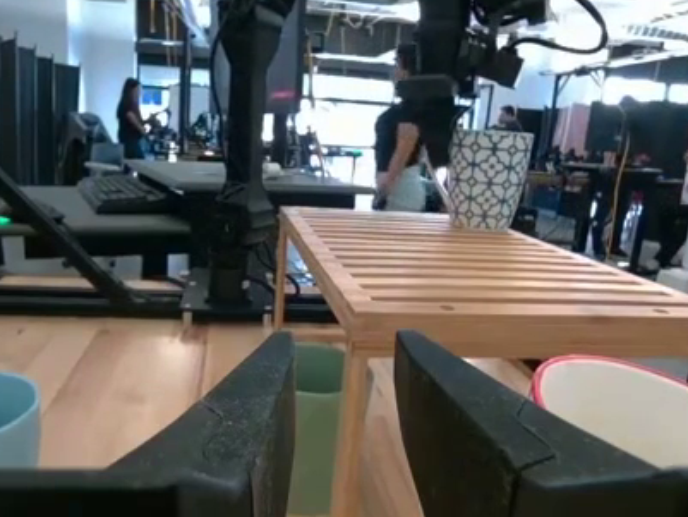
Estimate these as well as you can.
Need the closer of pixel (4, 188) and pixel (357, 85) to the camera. pixel (4, 188)
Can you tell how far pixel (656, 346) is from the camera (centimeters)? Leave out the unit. 36.5
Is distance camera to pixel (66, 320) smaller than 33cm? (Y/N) N
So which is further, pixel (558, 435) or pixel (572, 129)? pixel (572, 129)
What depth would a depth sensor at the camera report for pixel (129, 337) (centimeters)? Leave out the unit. 64.2
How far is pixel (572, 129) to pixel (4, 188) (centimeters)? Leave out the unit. 403.4
